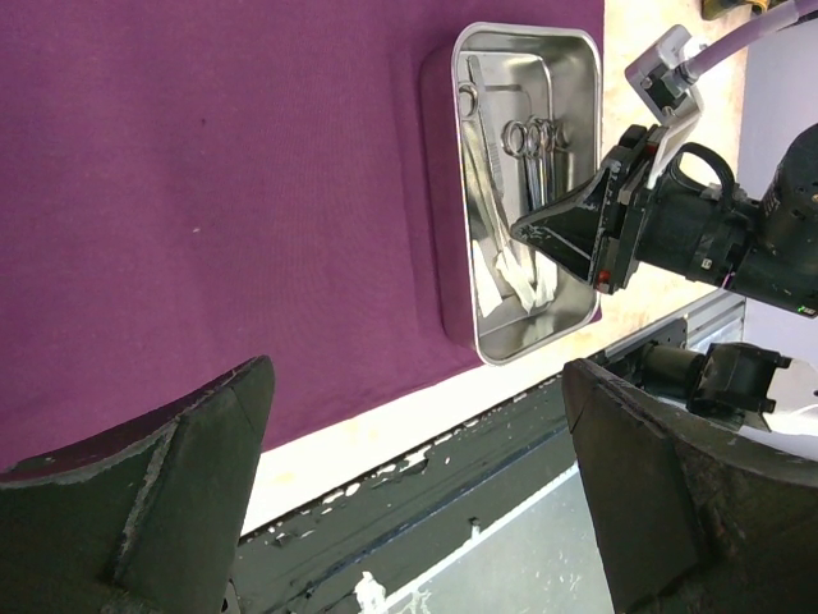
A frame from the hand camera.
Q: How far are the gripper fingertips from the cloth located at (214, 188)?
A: I'd put it at 19.1 cm.
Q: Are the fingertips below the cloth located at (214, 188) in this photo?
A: Yes.
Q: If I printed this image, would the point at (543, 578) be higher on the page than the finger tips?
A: No.
